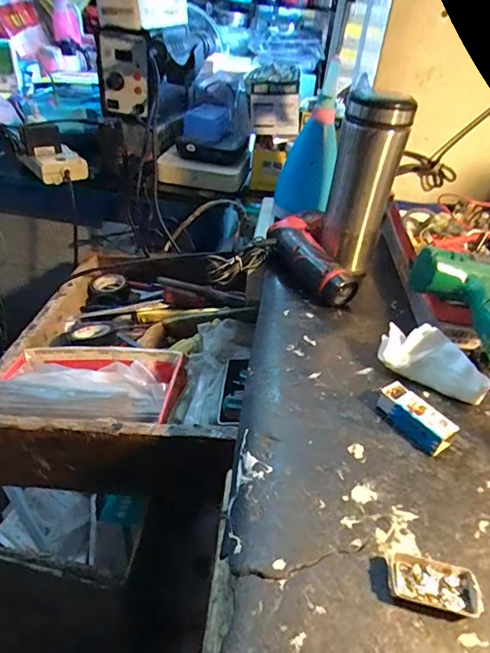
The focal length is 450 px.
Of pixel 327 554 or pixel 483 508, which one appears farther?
pixel 483 508

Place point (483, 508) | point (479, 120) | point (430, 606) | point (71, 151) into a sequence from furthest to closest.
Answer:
point (71, 151) → point (479, 120) → point (483, 508) → point (430, 606)

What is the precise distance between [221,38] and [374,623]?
278.2 cm

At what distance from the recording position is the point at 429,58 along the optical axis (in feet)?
1.98

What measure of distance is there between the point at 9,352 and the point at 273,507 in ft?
1.37

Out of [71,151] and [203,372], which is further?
[71,151]

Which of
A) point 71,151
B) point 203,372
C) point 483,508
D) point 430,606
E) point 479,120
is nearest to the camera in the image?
point 430,606

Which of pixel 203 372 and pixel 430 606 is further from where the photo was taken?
pixel 203 372

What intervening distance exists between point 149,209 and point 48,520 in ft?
1.94

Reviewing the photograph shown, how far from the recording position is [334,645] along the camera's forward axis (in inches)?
9.48

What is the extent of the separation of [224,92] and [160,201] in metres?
0.24

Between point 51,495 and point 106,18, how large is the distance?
795 mm

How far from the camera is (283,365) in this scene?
16.38 inches

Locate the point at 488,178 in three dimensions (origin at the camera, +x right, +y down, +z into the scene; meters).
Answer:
(0.378, -0.229, 0.703)

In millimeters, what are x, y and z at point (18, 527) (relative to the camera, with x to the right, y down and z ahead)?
(-417, 371, 836)

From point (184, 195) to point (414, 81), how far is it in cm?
37.5

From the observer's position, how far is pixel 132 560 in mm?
676

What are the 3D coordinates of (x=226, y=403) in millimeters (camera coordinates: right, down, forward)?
(-19, 81, 481)

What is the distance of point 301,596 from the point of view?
0.843 feet

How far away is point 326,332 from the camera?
1.531 feet

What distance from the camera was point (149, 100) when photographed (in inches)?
29.20

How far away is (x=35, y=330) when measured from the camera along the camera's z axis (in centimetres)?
61.4

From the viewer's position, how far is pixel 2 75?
0.84 meters
